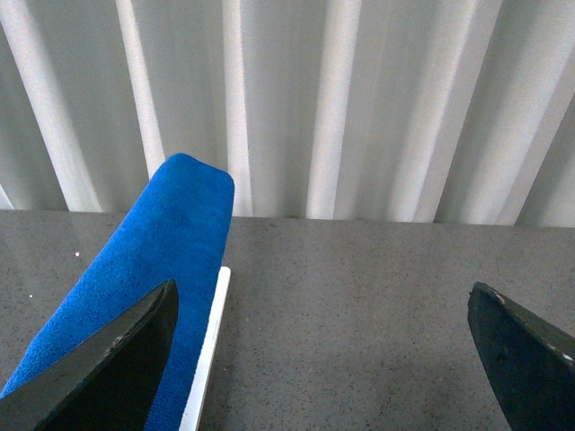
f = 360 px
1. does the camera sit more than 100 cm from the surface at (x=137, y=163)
No.
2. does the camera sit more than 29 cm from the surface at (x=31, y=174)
Yes.
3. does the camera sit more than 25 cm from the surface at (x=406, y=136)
Yes.
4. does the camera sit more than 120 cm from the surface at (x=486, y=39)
No.
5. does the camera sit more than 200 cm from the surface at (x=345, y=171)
No.
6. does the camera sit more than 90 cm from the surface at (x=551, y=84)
No.
